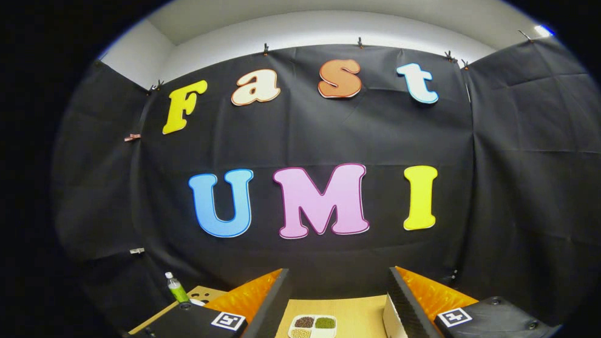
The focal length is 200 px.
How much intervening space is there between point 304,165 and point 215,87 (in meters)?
0.631

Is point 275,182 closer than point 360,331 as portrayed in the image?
No

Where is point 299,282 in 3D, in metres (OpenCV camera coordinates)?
(-0.027, 0.546, 0.720)

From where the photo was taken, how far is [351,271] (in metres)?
0.680

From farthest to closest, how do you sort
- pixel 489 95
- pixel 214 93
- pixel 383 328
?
1. pixel 214 93
2. pixel 489 95
3. pixel 383 328

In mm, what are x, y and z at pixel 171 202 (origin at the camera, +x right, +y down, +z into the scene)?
(-678, 167, 858)

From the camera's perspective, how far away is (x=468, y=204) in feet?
1.985

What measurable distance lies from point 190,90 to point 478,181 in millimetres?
1449

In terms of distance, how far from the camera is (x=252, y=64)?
79.4cm

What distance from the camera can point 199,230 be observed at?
81.9 cm

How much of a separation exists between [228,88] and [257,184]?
1.710 ft

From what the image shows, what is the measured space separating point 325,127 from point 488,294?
3.391 feet

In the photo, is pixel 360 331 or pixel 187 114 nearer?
pixel 360 331

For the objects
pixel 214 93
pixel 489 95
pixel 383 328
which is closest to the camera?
pixel 383 328

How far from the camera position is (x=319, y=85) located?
729 mm

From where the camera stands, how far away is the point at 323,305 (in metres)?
0.599

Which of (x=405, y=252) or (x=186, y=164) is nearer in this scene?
(x=405, y=252)

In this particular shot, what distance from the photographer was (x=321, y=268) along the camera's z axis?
0.703 m

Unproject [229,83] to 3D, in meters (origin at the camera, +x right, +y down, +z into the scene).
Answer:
(-0.347, -0.459, 0.811)

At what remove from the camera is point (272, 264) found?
0.744 metres

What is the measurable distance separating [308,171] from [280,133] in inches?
7.79

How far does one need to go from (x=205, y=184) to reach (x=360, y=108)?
724 mm

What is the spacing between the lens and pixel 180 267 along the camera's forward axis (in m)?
0.863
